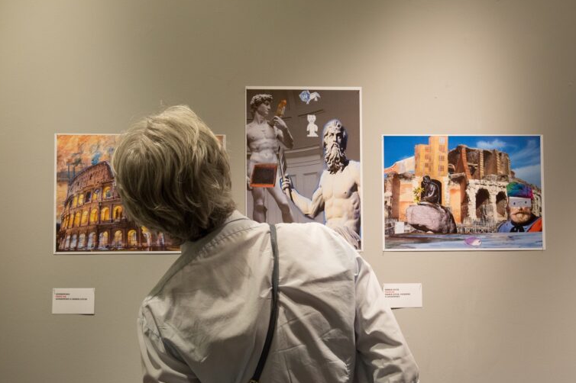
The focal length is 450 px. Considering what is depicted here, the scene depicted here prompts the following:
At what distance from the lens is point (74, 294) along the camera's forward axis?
4.94 ft

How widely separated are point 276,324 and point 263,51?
104cm

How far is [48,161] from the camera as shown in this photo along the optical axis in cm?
153

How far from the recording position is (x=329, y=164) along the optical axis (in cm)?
154

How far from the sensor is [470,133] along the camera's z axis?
5.18 feet

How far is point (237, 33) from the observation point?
1.55 metres

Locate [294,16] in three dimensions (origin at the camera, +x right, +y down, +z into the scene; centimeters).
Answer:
(2, -61, 156)

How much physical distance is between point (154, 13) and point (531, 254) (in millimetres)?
1555

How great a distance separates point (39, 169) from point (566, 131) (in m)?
1.85

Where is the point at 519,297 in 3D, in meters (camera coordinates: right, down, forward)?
(0.81, 0.37, 1.57)

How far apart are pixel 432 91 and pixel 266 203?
0.70 meters

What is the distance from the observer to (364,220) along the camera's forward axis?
1541mm

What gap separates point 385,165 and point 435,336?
0.61 m

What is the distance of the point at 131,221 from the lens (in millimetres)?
1525

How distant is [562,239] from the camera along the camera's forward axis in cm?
160

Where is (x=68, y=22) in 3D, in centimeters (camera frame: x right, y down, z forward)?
(-75, -58, 154)

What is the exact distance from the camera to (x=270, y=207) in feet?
5.03

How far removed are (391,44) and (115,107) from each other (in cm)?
98
